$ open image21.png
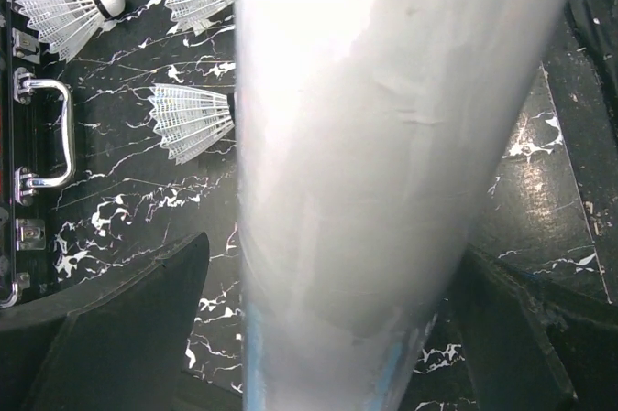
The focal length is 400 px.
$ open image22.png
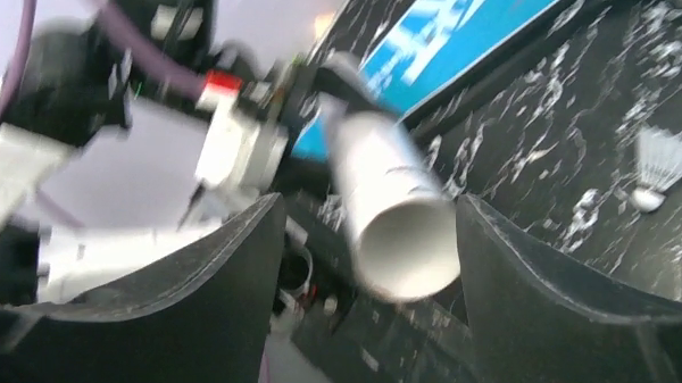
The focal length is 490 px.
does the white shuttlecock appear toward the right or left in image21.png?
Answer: Left.
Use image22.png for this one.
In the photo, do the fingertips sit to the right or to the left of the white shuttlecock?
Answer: Left.
